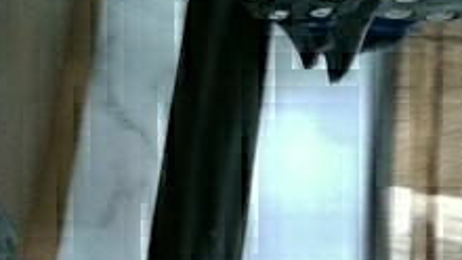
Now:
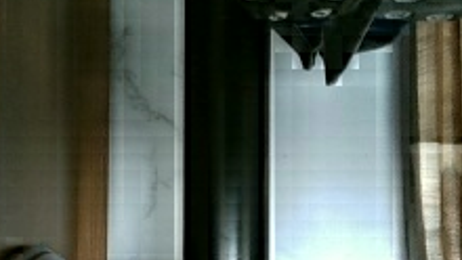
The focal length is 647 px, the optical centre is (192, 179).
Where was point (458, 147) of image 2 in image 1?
[430, 199]
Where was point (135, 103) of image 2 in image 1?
[109, 110]
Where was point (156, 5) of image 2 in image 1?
[147, 19]
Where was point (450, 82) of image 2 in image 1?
[429, 134]
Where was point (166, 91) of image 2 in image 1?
[144, 102]
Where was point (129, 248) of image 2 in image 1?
[79, 257]
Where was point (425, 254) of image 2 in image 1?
out of view
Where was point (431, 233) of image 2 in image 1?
out of view
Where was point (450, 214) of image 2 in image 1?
out of view
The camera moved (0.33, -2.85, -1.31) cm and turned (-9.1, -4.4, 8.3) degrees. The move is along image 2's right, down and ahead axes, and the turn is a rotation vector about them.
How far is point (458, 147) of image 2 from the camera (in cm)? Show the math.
Match in image 1: (430, 199)
Lens distortion: small
With the camera's turn undone = (430, 199) rotated by (9.1, 4.4, -8.3) degrees = (484, 55)
Shift in y = 55 - 147 = -92 px
Pixels from centre = 55 - 179 = -124 px
Depth = (focal length * move down - pixels from centre * move ahead) / shift = (647 * (-2.85) - (-124) * (-1.31)) / (-92) = (-1843.95 - 162.44) / (-92) = -2006.39 / (-92) = 21.8 cm
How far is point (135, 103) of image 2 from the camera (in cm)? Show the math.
Match in image 1: (109, 110)
Lens distortion: small
With the camera's turn undone = (109, 110) rotated by (9.1, 4.4, -8.3) degrees = (141, 14)
Shift in y = 14 - 103 = -89 px
Pixels from centre = 14 - 179 = -165 px
Depth = (focal length * move down - pixels from centre * move ahead) / shift = (647 * (-2.85) - (-165) * (-1.31)) / (-89) = (-1843.95 - 216.15) / (-89) = -2060.1 / (-89) = 23.1 cm
